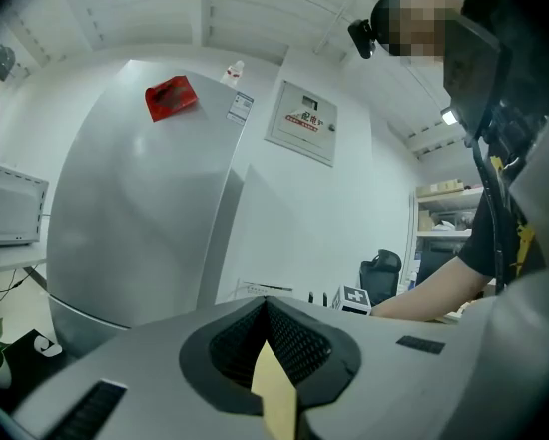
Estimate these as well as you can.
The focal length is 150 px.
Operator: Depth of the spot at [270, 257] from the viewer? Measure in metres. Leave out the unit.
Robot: 0.770
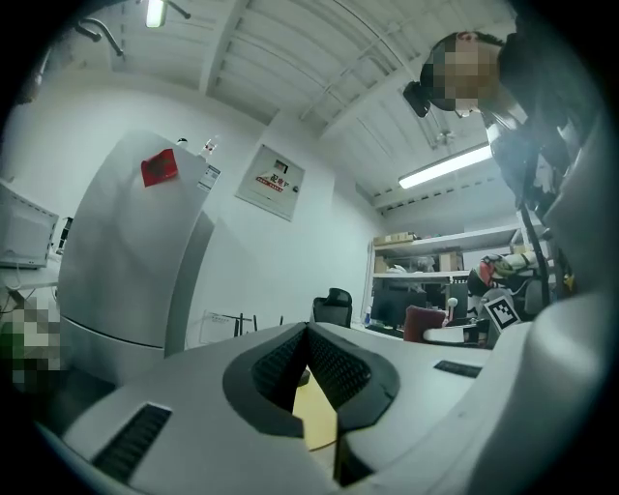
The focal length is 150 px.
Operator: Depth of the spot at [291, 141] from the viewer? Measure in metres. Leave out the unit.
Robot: 1.270
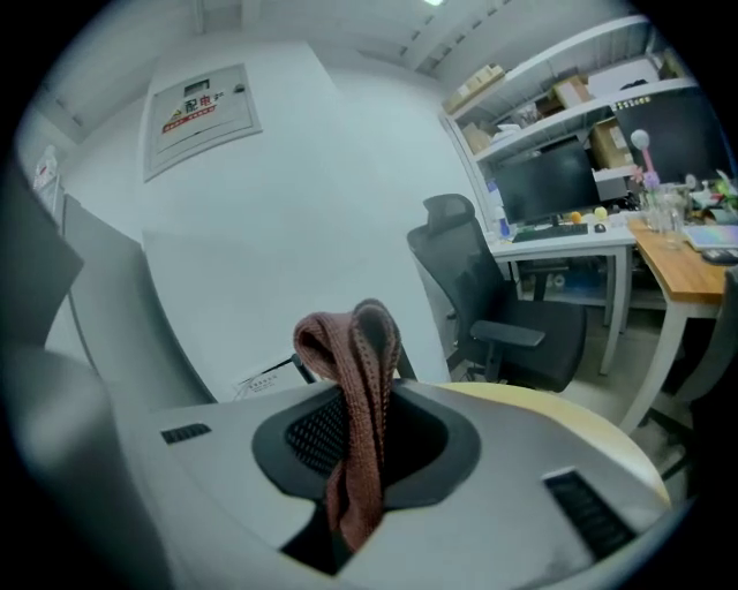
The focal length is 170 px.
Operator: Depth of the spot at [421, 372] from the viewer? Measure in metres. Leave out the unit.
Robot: 0.730
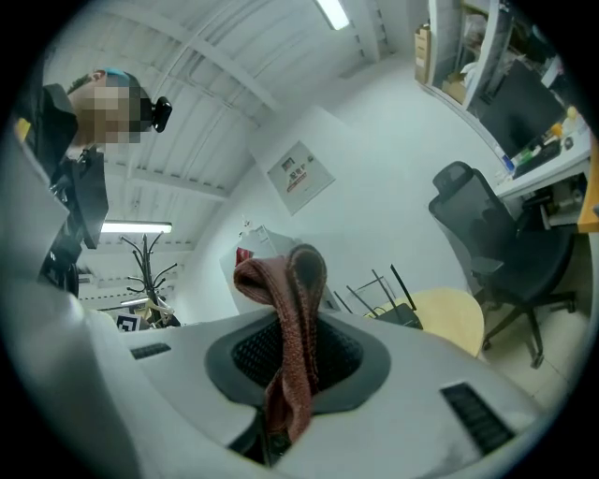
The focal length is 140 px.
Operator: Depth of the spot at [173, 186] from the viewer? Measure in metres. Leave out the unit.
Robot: 1.384
